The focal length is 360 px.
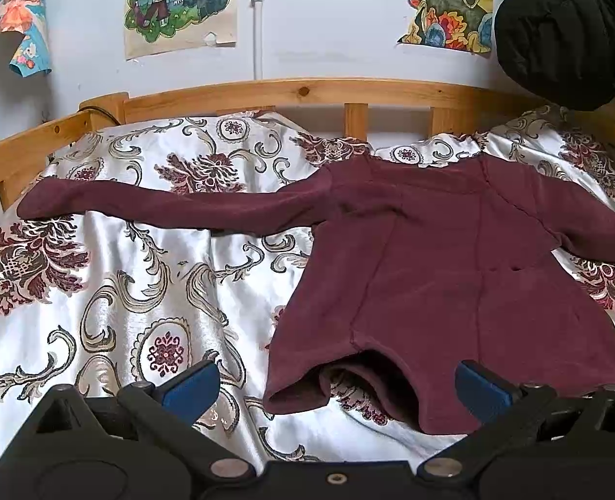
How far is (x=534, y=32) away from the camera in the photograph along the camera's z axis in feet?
1.43

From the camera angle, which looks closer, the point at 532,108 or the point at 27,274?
the point at 27,274

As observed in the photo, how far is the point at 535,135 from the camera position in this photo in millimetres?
596

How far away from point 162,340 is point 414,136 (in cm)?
67.1

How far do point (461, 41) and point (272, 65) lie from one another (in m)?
0.44

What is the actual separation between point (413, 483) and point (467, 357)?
27.4cm

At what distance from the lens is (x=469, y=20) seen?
66.9 cm

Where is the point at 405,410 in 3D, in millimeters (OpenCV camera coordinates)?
(72, 119, 247)

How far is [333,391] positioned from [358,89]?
0.61 meters

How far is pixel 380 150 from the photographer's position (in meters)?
0.70

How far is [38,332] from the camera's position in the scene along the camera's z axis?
0.24 metres

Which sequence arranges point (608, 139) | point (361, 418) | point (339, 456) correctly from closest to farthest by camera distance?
point (339, 456)
point (361, 418)
point (608, 139)

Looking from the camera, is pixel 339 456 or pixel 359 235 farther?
pixel 359 235

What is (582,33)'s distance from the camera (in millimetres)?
380

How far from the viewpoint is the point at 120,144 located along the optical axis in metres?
0.50

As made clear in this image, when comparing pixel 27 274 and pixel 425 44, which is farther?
pixel 425 44

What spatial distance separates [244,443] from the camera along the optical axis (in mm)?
210

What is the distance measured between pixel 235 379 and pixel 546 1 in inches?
26.97

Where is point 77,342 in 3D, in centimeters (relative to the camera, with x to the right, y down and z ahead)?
(-19.6, 7.3, 25.5)

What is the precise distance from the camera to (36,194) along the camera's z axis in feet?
1.18

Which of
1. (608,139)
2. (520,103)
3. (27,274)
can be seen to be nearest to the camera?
(27,274)

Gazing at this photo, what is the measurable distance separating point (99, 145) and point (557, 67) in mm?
756

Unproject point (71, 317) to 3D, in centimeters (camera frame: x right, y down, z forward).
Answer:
(-21.2, 5.6, 27.2)
